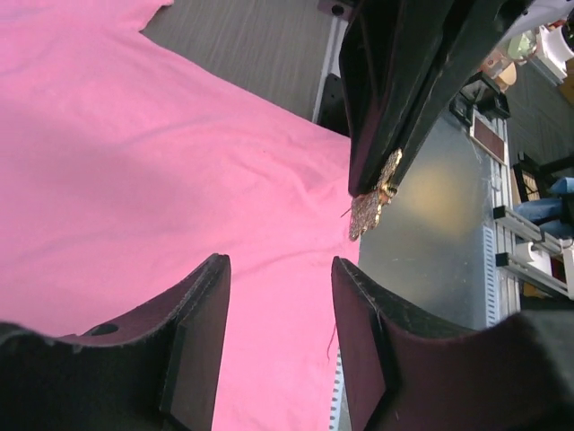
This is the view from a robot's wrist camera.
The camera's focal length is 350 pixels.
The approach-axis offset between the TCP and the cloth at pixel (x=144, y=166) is 0.230 m.
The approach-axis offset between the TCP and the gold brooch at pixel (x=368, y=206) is 0.017 m.
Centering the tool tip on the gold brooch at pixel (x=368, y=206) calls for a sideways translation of 0.037 m to the right.
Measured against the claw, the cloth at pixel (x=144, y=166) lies left.
